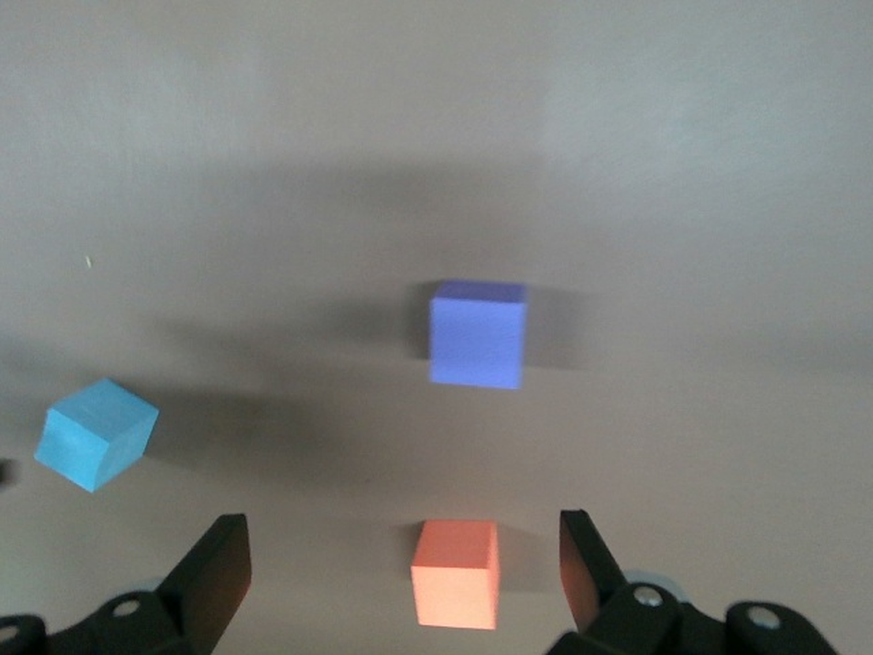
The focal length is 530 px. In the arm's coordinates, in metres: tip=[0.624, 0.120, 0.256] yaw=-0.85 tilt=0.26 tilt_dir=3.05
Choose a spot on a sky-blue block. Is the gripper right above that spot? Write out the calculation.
Sky-blue block: at (98, 429)
Where the gripper would land: (476, 336)
Error right in the picture ≈ -0.320 m
Error up in the picture ≈ -0.102 m
Picture right, in the arm's axes = (cos(yaw), sin(yaw)) = (cos(-0.85), sin(-0.85)) = (0.660, -0.751)
Picture up, in the arm's axes = (-sin(yaw), cos(yaw)) = (0.751, 0.660)
Move = error right * picture right + error up * picture up = -0.320 * (0.660, -0.751) + (-0.102) * (0.751, 0.660) = (-0.288, 0.173) m
New position = tip + move = (0.624, 0.120) + (-0.288, 0.173) = (0.336, 0.293) m
Length of the move = sqrt((-0.288)^2 + 0.173^2) = 0.336 m
Lined up (within 0.02 m)? 0.336 >= 0.02, so no
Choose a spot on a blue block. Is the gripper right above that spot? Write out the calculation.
Blue block: at (478, 317)
Where the gripper would land: (476, 336)
Error right in the picture ≈ 0.001 m
Error up in the picture ≈ 0.014 m
Picture right, in the arm's axes = (cos(yaw), sin(yaw)) = (cos(-0.85), sin(-0.85)) = (0.660, -0.751)
Picture up, in the arm's axes = (-sin(yaw), cos(yaw)) = (0.751, 0.660)
Move = error right * picture right + error up * picture up = 0.001 * (0.660, -0.751) + 0.014 * (0.751, 0.660) = (0.011, 0.008) m
New position = tip + move = (0.624, 0.120) + (0.011, 0.008) = (0.635, 0.128) m
Length of the move = sqrt(0.011^2 + 0.008^2) = 0.014 m
Lined up (within 0.02 m)? 0.014 < 0.02, so yes
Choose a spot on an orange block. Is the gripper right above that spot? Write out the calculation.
Orange block: at (456, 565)
Where the gripper would land: (476, 336)
Error right in the picture ≈ -0.014 m
Error up in the picture ≈ -0.194 m
Picture right, in the arm's axes = (cos(yaw), sin(yaw)) = (cos(-0.85), sin(-0.85)) = (0.660, -0.751)
Picture up, in the arm's axes = (-sin(yaw), cos(yaw)) = (0.751, 0.660)
Move = error right * picture right + error up * picture up = -0.014 * (0.660, -0.751) + (-0.194) * (0.751, 0.660) = (-0.155, -0.118) m
New position = tip + move = (0.624, 0.120) + (-0.155, -0.118) = (0.469, 0.002) m
Length of the move = sqrt((-0.155)^2 + (-0.118)^2) = 0.195 m
Lined up (within 0.02 m)? 0.195 >= 0.02, so no
